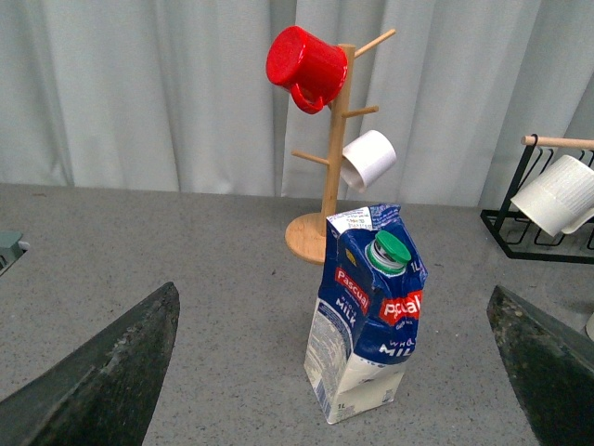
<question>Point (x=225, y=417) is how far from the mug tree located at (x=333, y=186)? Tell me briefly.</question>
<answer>roughly 325 mm</answer>
